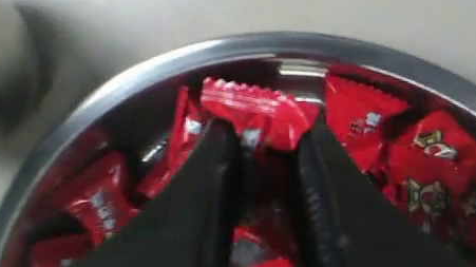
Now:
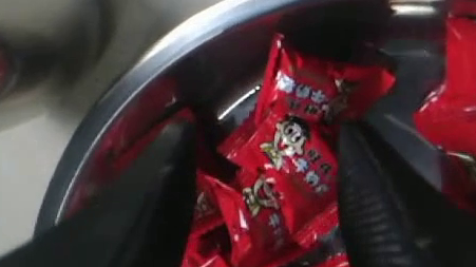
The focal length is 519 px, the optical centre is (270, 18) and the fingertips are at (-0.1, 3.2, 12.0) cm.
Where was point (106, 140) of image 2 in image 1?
[46, 179]
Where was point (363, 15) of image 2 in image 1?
[258, 74]
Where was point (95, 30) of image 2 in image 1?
[34, 82]
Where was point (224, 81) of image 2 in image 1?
[148, 128]
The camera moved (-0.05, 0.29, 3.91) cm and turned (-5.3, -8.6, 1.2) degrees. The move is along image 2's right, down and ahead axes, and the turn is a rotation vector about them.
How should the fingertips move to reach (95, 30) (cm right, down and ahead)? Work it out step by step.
Match in image 1: (34, 82)
Lens distortion: small
Corrected for the turn = (34, 82) rotated by (5.3, 8.6, -1.2) degrees = (125, 35)
Disparity in x = 125 - 95 = 30 px
Pixels from centre = 125 - 270 = -145 px
Depth = (focal length · move right - pixels from centre · move ahead) / disparity = (519 · (-0.05) - (-145) · 3.91) / 30 = (-25.95 - (-566.95)) / 30 = 541 / 30 = 18.0 cm
Right of the camera = (x - centre x) · depth / focal length = (95 - 270) · 18.0 / 519 = -6.1 cm
Down from the camera = (y - centre y) · depth / focal length = (30 - 18) · 18.0 / 519 = 0.4 cm
From the fingertips = (right, down, depth) - fingertips = (-6.1, 0.4, 18.0) - (-0.1, 3.2, 12.0) = (-6.0, -2.8, 6.0) cm
Between the fingers? no
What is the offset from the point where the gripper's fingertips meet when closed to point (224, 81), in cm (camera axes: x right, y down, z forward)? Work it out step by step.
Match in image 1: (148, 128)
Lens distortion: small
Corrected for the turn = (148, 128) rotated by (5.3, 8.6, -1.2) degrees = (231, 78)
Disparity in x = 231 - 224 = 7 px, too small to triangulate
Depth ≈ 16.2 cm
Right of the camera = (x - centre x) · depth / focal length = (224 - 270) · 16.2 / 519 = -1.4 cm
Down from the camera = (y - centre y) · depth / focal length = (81 - 18) · 16.2 / 519 = 2.0 cm
From the fingertips = (right, down, depth) - fingertips = (-1.4, 2.0, 16.2) - (-0.1, 3.2, 12.0) = (-1.3, -1.2, 4.2) cm
Between the fingers? no
